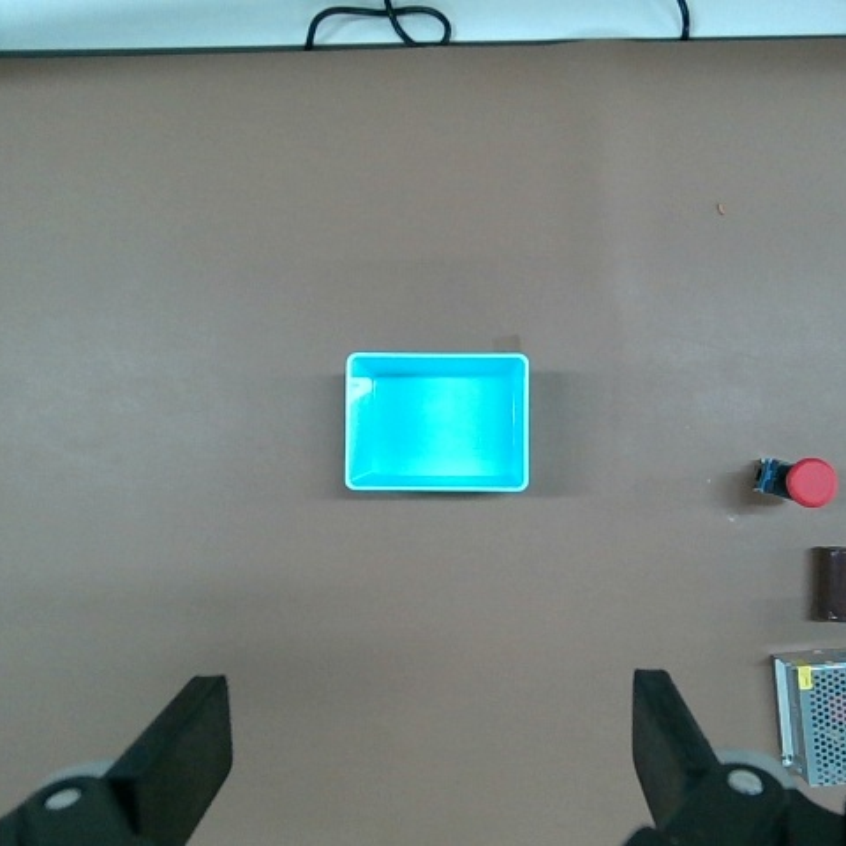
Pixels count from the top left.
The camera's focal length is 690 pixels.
I need to know whether the red button @ (x=811, y=480) is less than 85 cm from the hand's fingertips. True or false? -> True.
